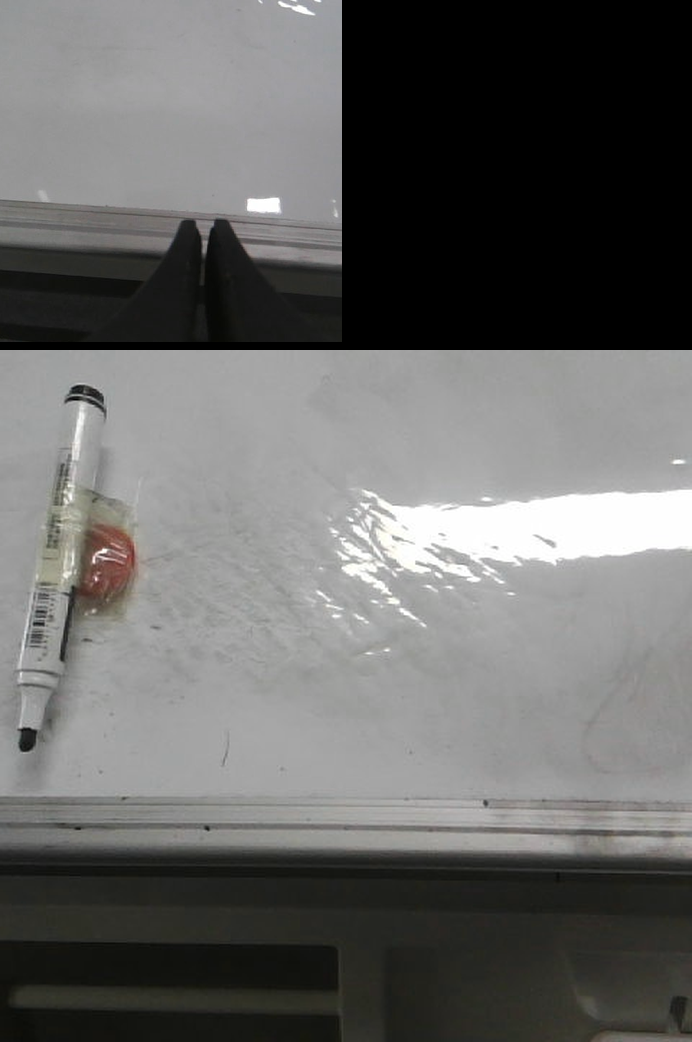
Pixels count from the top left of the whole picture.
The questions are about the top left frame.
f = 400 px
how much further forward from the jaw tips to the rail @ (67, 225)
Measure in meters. 0.06
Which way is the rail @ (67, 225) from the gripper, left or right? left
